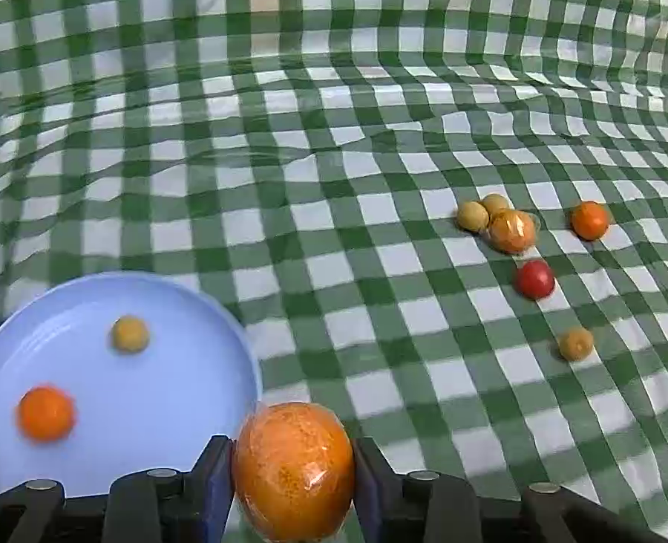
lens-to-yellowish berry at (575,344) distance: 15.2 in
measured distance the red tomato at (535,279) to the orange ball at (589,219): 4.6 in
the blue plate at (177,304) z distance from camera: 14.6 in
the blue plate at (177,304) to the yellowish berry at (575,344) straight line: 11.5 in
viewer distance to the small orange fruit at (44,412): 11.5 in
farthest of point (116,306) and the orange ball at (589,219): the orange ball at (589,219)
camera range to point (112,270): 15.7 in
the red tomato at (535,279) depth (from camera): 16.8 in
